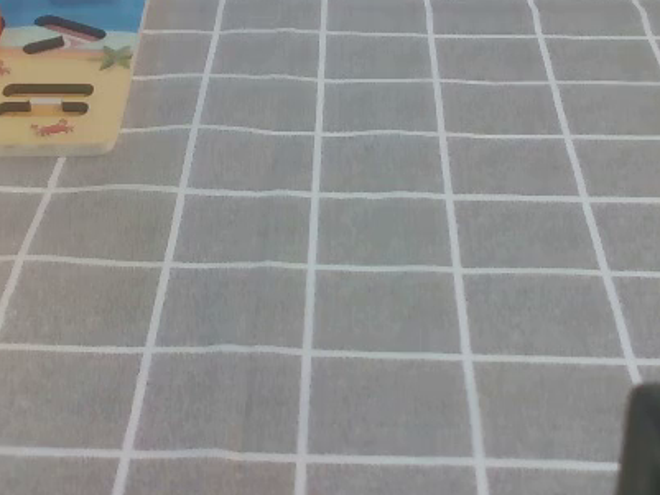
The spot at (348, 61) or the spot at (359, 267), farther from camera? The spot at (348, 61).
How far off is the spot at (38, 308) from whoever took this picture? 12.3 in.
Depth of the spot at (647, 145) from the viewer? 14.9 in.
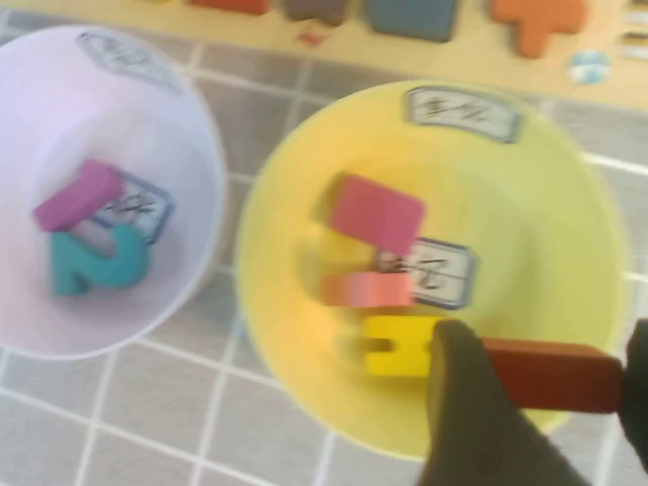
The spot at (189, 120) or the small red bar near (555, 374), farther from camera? The spot at (189, 120).
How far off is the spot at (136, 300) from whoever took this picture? 10.0 in.
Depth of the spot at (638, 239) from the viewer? 8.9 in.
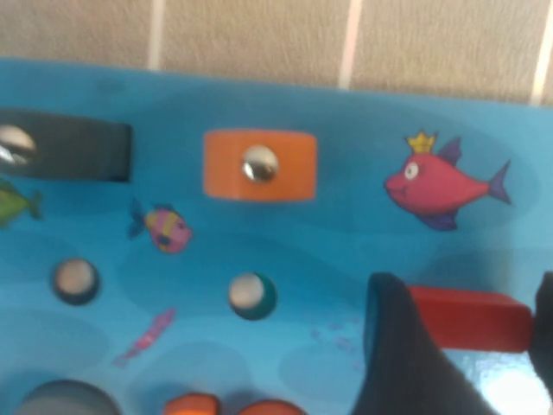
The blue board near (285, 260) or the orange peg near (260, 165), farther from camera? The blue board.
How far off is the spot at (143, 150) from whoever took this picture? 5.2 in.
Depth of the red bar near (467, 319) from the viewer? 4.7 in.
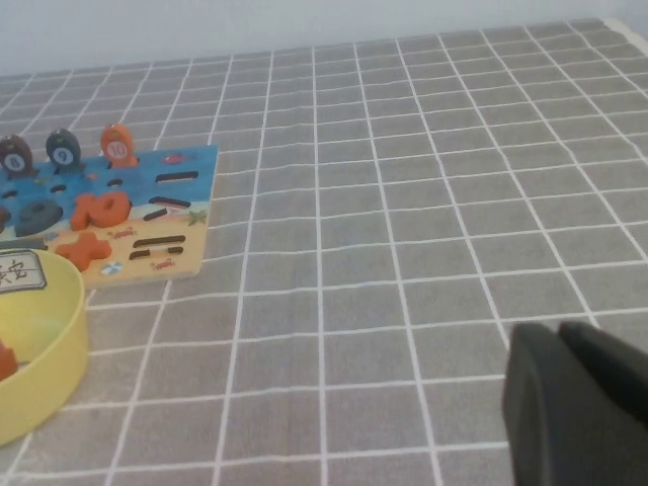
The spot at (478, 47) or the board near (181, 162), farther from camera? The spot at (478, 47).
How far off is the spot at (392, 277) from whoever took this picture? 14.5 in.
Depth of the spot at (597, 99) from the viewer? 20.8 in.
